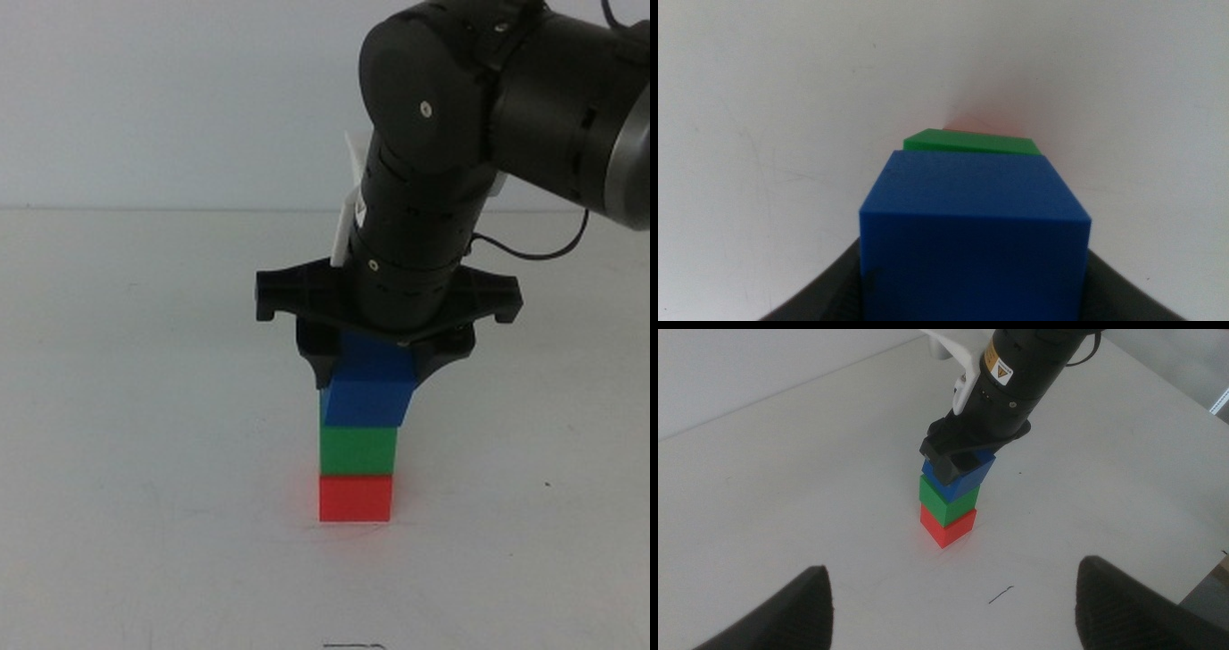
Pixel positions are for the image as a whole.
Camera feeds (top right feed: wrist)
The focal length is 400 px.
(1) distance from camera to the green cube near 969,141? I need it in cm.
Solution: 21.4
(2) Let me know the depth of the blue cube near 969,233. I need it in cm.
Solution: 9.3
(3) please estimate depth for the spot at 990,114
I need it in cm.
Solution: 23.5
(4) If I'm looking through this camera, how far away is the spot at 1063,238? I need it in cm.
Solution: 9.1
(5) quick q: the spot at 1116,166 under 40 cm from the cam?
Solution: Yes
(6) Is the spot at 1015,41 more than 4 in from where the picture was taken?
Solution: Yes
